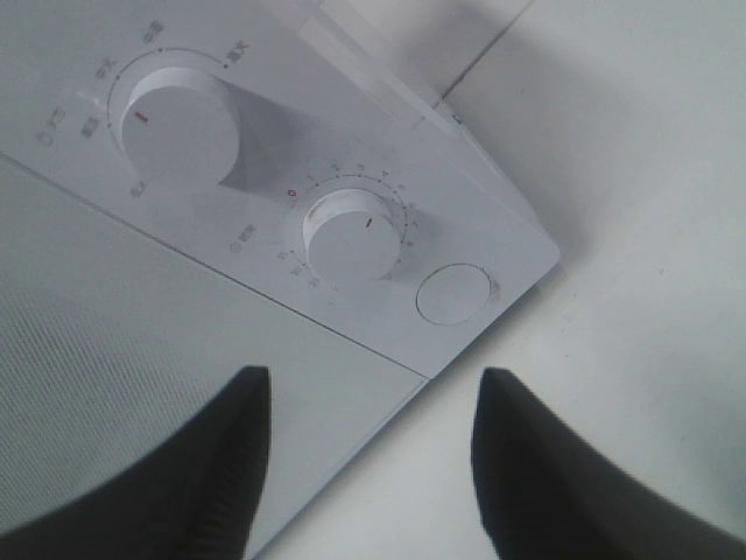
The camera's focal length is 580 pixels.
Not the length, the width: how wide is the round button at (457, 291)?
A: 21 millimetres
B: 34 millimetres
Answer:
B: 34 millimetres
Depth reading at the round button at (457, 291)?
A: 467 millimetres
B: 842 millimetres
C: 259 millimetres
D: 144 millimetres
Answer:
C: 259 millimetres
